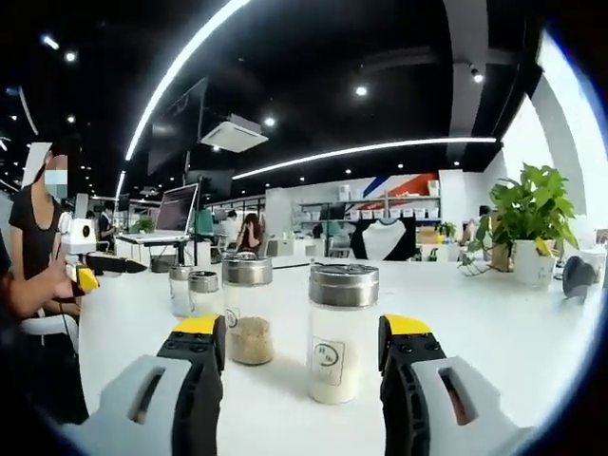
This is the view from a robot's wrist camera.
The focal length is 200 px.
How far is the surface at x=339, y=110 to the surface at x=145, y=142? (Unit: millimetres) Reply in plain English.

Measured in 3D, the distance from the surface at x=339, y=110 to the surface at x=145, y=142 is 4043 millimetres.

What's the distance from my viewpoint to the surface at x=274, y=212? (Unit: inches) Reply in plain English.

Relative to the camera, the surface at x=274, y=212 sits at a depth of 240.0 inches.

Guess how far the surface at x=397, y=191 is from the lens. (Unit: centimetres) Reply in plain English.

Looking through the camera, the surface at x=397, y=191 is about 467.1 centimetres away.

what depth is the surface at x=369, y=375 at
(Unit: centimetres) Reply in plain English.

Along the camera's viewing axis, the surface at x=369, y=375 is 15.7 centimetres out.

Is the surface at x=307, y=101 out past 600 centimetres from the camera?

nope

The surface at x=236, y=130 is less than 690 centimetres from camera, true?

yep

